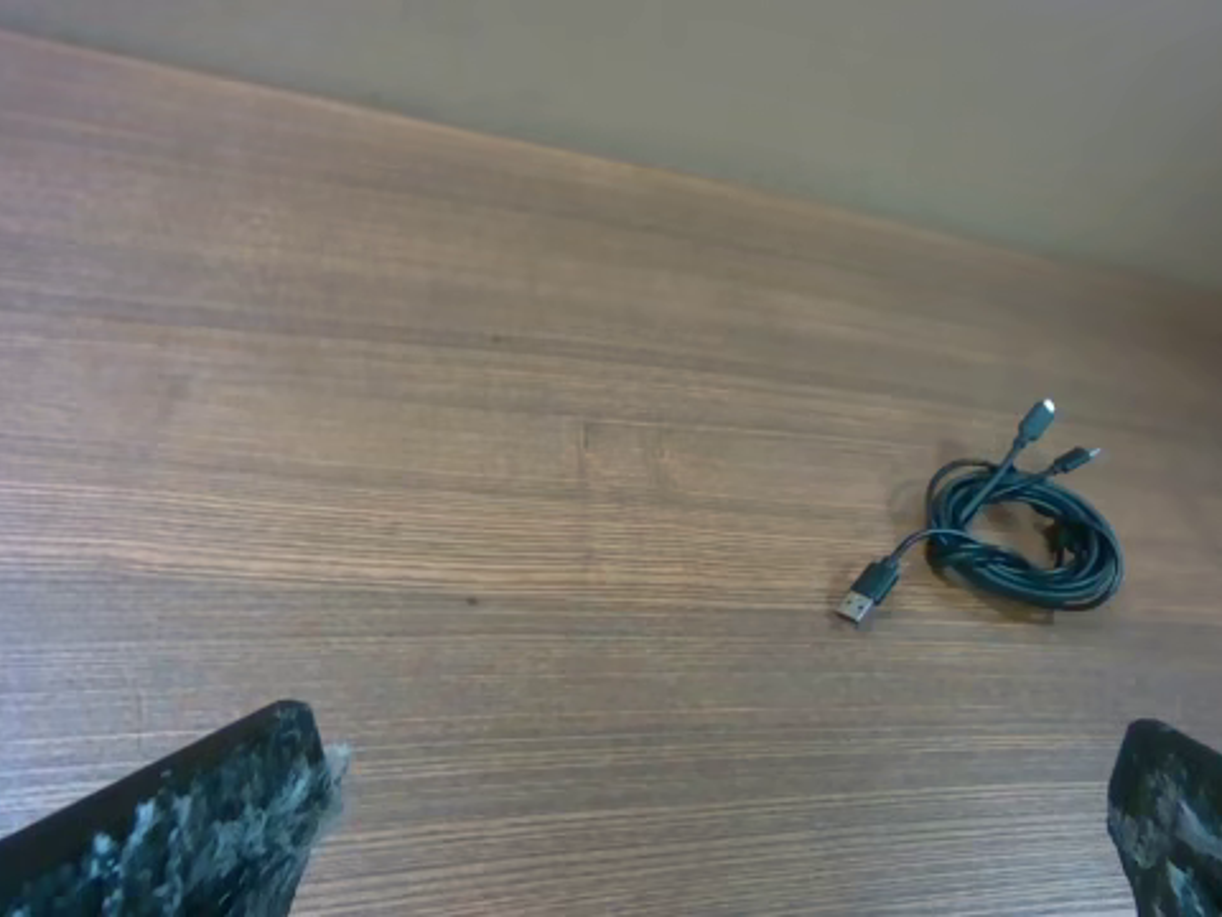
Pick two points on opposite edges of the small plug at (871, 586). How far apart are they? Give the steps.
Actual size ≈ 3.3 cm
Endpoints: (846, 618), (892, 561)
Size in pixels = √((892 - 846)² + (618 - 561)²) = 73 px
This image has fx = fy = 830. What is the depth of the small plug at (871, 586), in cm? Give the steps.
Distance = focal length × actual size / size in pixels = 830 × 3.3 / 73 = 37.5 cm
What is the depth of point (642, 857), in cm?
26.2
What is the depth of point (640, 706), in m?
0.30
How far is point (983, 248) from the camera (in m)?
0.69
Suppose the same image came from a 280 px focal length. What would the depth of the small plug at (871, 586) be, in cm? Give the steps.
Distance = focal length × actual size / size in pixels = 280 × 3.3 / 73 = 12.7 cm
